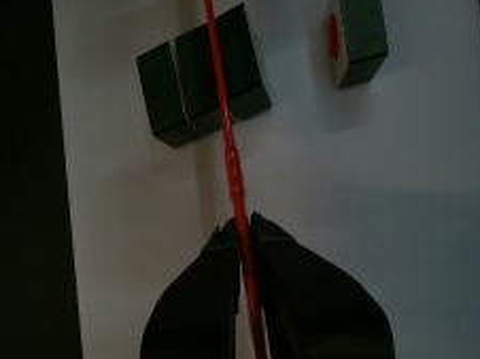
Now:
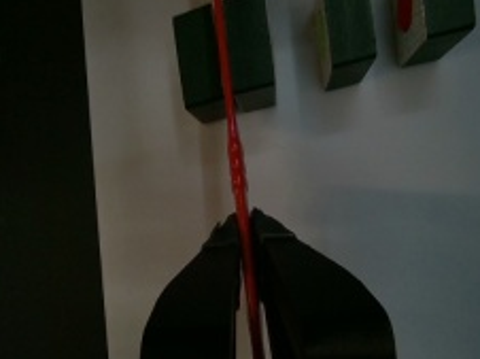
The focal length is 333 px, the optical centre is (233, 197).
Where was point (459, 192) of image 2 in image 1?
[396, 196]
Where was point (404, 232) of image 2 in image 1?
[349, 236]
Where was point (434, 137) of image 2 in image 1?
[371, 149]
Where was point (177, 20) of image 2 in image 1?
[139, 59]
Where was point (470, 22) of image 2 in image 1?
[384, 49]
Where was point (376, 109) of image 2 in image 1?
[319, 127]
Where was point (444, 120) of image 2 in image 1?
[379, 133]
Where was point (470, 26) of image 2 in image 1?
[385, 53]
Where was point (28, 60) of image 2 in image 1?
[11, 101]
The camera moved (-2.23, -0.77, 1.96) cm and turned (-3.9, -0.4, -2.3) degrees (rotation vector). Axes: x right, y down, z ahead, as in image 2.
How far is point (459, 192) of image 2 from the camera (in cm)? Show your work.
Same point in image 1: (396, 196)
Lens distortion: small
With the camera's turn undone = (396, 196) rotated by (3.9, 0.4, 2.3) degrees = (400, 180)
Parallax in x = 400 - 459 = -59 px
Pixels from centre = 400 - 233 = 167 px
Depth = (focal length × move right - pixels from centre × move ahead) / parallax = (333 × (-2.23) - 167 × 1.96) / (-59) = (-742.59 - 327.32) / (-59) = -1069.91 / (-59) = 18.1 cm
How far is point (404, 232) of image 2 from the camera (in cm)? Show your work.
Same point in image 1: (349, 236)
Lens distortion: small, but non-square pixels can throw off triangulation
Depth by eye ≈ 17.7 cm
